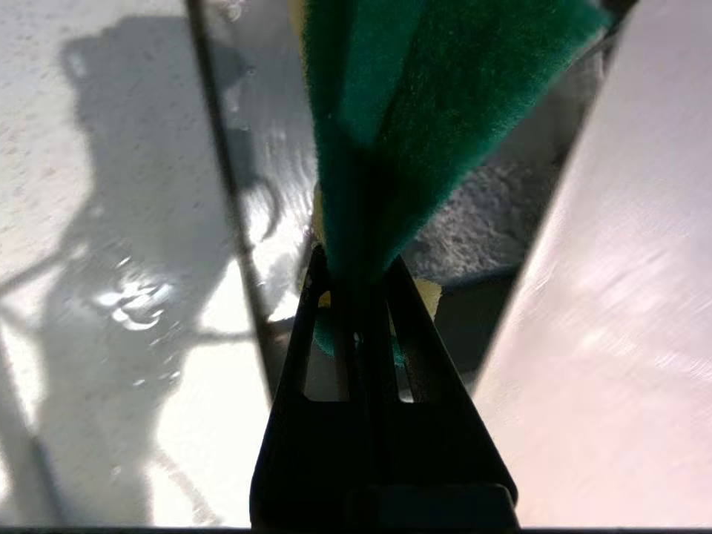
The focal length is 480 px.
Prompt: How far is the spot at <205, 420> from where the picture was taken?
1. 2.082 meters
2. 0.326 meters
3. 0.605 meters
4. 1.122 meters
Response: 2

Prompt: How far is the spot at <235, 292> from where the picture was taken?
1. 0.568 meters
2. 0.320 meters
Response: 2

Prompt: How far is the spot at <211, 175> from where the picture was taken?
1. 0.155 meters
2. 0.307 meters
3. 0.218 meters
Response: 2

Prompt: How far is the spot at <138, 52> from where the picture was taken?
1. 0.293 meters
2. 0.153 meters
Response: 1

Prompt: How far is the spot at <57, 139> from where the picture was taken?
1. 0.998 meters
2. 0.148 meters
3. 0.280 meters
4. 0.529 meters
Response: 3

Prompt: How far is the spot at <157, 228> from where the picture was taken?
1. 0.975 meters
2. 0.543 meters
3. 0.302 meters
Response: 3

